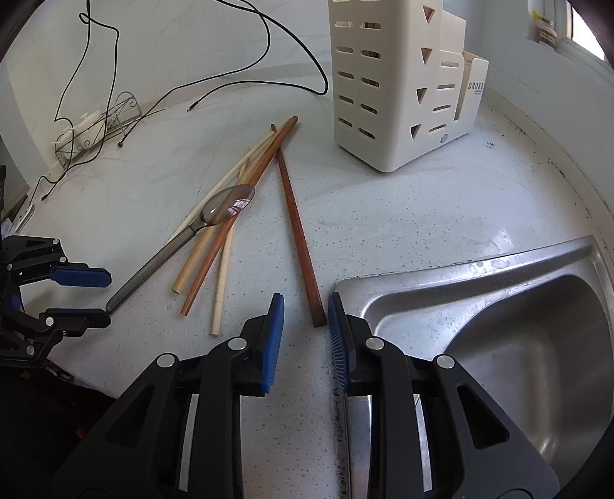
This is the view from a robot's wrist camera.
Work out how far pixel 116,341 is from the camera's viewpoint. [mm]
127
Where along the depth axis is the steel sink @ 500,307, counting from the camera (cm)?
14
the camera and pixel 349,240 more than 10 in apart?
no
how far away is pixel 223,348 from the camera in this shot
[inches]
3
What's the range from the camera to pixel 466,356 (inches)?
5
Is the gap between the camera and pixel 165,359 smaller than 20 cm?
yes
